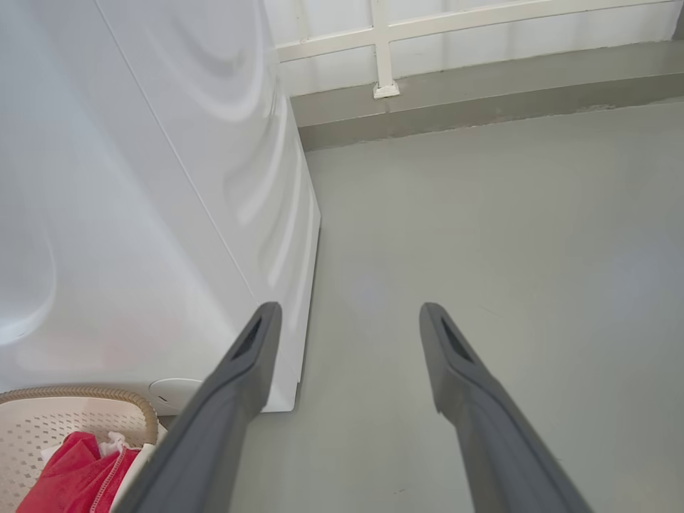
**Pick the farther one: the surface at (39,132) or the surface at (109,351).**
the surface at (109,351)

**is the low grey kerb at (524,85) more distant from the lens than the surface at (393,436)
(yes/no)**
yes

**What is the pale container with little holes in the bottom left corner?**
A basket

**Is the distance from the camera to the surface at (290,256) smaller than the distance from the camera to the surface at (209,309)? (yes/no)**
no

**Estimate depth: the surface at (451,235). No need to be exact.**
roughly 0.63 m

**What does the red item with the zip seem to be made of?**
Fabric

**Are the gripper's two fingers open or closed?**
They are open, with a wide gap between them.

